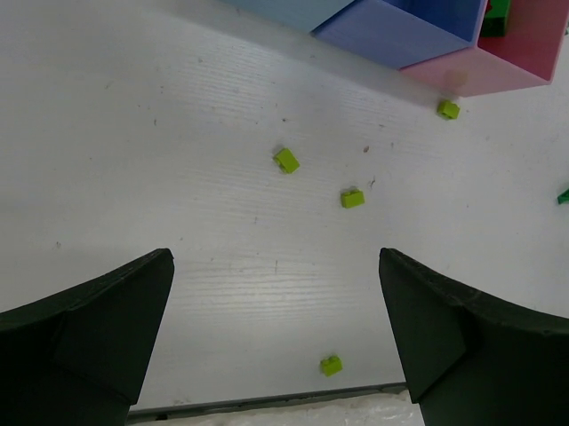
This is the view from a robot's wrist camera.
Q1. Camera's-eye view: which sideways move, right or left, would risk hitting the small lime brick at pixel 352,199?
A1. right

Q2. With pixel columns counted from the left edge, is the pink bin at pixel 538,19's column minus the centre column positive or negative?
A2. positive

